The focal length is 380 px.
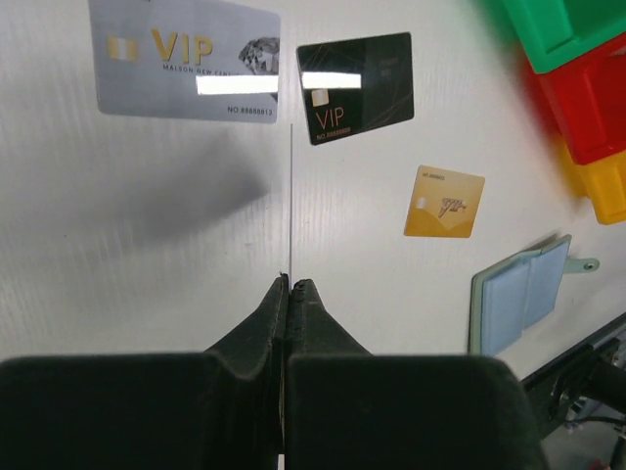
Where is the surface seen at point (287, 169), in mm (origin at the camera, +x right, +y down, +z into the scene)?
(-16, -40, 220)

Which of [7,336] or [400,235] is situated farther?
[400,235]

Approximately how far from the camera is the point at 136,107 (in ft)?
0.558

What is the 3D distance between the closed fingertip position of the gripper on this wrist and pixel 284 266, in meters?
0.091

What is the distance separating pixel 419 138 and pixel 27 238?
236 mm

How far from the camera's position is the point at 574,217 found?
0.444 meters

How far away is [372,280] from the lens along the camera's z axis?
0.937ft

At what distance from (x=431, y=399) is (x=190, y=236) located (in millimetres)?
186

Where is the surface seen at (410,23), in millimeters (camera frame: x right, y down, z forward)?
(60, -135, 239)

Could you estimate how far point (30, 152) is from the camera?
154 mm

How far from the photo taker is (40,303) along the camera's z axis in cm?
17.1

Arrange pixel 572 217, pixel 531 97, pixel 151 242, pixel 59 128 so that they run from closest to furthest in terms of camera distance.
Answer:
pixel 59 128 → pixel 151 242 → pixel 531 97 → pixel 572 217

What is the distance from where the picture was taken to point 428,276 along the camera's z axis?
32.2 cm

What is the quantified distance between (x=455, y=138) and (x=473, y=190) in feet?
0.178

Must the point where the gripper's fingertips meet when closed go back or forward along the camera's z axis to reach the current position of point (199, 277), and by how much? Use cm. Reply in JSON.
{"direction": "forward", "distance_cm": 6.1}

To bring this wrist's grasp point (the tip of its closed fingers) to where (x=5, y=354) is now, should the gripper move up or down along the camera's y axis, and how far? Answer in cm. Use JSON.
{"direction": "down", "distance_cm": 3.3}

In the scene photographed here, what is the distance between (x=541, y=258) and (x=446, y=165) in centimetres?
18.5

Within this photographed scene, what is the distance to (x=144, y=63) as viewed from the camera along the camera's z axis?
0.548ft

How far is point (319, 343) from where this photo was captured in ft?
0.274

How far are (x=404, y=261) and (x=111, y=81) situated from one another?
0.225 m

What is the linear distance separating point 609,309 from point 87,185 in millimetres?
741

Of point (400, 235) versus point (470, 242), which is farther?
point (470, 242)

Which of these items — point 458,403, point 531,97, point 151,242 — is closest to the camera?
point 458,403

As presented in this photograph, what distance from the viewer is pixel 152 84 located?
171mm

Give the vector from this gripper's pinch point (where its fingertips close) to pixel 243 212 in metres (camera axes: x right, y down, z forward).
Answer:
(-0.034, -0.034, 0.064)

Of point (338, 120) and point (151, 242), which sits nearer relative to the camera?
point (151, 242)

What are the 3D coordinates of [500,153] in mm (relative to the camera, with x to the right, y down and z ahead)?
(160, -75, 329)
